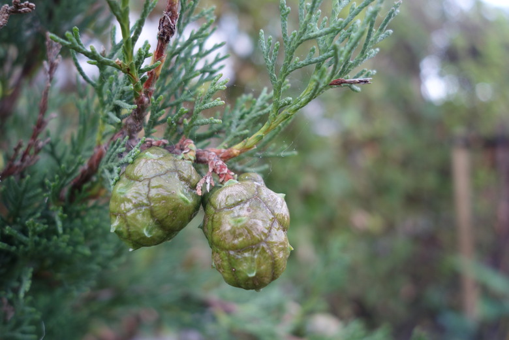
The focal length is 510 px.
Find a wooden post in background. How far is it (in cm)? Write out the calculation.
Pixel: (464, 224)
Edges: (459, 139), (470, 318)
Apparent span = sqrt((470 - 459)**2 + (318 - 139)**2) = 179 px
True span ~ 80.0 cm
Depth = focal length * true span / apparent span = 510 * 80.0 / 179 = 227.9 cm
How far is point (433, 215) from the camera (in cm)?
253.0
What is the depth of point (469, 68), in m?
2.27
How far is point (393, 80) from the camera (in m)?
2.25
